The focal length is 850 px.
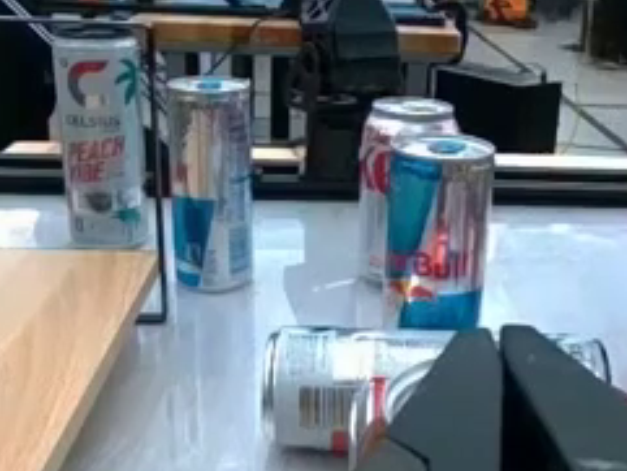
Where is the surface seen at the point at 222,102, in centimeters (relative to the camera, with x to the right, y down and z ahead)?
(-5.4, -8.1, 53.1)

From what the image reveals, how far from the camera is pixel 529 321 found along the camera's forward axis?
1.774 ft

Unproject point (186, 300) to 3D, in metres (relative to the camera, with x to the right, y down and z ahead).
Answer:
(-0.081, 0.042, 0.569)

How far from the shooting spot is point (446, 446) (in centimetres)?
7.2

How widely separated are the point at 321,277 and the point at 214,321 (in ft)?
0.324

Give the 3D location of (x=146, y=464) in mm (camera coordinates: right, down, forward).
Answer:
(-72, 101, 383)

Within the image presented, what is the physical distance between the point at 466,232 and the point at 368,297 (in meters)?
0.160

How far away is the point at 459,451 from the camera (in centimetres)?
7.1

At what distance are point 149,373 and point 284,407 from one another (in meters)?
0.121

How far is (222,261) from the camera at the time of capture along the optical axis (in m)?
0.575

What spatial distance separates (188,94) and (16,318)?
179mm

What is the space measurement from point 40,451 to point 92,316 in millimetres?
109

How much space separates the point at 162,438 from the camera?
404mm

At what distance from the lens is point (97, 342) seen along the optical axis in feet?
1.271

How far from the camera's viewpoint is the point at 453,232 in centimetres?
42.4

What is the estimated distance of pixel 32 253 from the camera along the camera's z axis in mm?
488

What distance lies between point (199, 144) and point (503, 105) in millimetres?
1790

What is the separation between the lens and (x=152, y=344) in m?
0.511
